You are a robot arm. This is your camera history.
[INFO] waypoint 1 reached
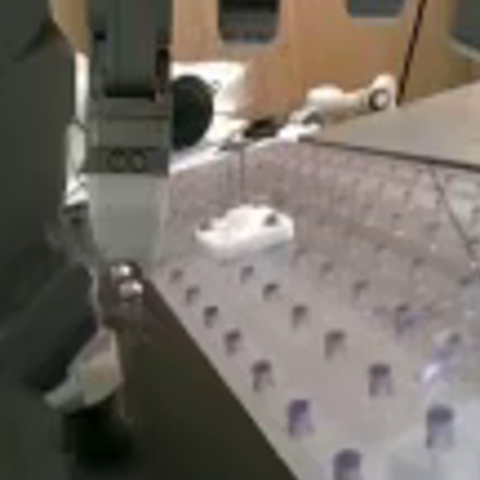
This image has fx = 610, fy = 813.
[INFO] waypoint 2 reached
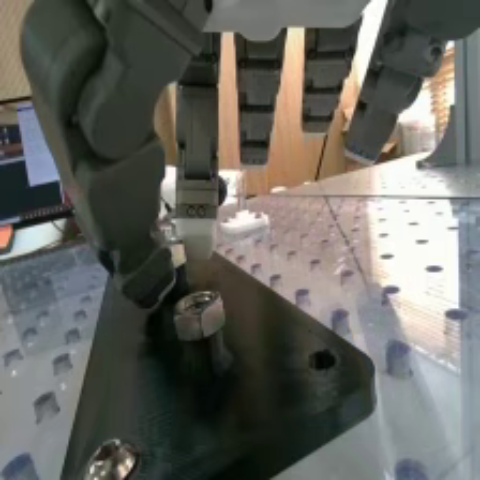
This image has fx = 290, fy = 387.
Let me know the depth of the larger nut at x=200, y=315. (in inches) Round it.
3
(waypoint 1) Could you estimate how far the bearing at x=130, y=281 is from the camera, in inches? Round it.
10
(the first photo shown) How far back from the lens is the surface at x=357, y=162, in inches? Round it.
16
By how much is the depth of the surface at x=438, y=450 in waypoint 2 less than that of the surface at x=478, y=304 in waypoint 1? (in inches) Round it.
5
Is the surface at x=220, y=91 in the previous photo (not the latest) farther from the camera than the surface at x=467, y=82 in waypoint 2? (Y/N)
Y
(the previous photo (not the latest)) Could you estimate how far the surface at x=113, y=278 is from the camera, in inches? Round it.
10
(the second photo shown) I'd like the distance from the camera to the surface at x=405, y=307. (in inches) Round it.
4
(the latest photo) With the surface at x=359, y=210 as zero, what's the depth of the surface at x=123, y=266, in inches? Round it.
-6
